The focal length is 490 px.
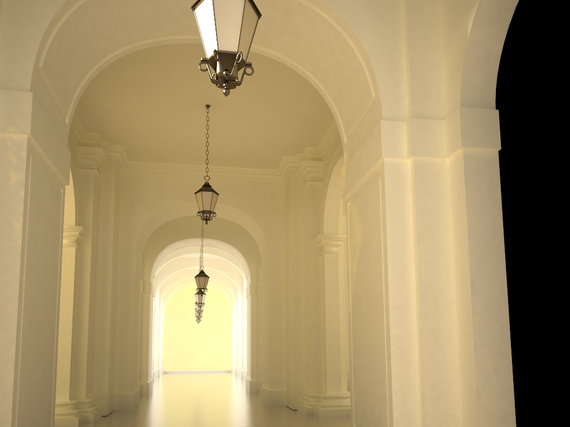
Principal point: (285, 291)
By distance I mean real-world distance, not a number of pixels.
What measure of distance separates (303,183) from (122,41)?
23.8 ft

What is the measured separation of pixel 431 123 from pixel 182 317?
3549 cm

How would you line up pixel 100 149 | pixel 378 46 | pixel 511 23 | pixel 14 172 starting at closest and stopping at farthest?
1. pixel 14 172
2. pixel 511 23
3. pixel 378 46
4. pixel 100 149

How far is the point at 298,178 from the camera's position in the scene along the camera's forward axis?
1305cm

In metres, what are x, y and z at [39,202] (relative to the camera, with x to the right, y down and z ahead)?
(-2.54, -0.92, 5.05)

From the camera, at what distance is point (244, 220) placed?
14401 millimetres

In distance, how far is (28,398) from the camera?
479cm

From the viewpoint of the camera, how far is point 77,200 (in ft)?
35.8

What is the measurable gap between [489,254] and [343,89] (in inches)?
114

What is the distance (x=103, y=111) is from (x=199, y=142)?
2.37m

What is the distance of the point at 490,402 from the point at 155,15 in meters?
5.79

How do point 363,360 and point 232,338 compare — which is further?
point 232,338

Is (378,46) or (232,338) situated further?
(232,338)

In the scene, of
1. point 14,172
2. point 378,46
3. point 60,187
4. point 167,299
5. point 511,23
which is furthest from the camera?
point 167,299

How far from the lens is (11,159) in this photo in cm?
461

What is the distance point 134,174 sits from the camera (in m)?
13.3

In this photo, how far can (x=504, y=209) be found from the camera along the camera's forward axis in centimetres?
500

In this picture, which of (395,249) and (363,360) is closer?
(395,249)

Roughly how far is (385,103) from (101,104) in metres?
7.04

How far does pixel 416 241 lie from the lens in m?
5.18

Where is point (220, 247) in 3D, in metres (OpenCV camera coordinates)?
(-2.52, -1.71, 19.13)

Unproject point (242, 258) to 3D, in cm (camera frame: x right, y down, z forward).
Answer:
(-162, -123, 1856)

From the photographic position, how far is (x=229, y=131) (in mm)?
11381
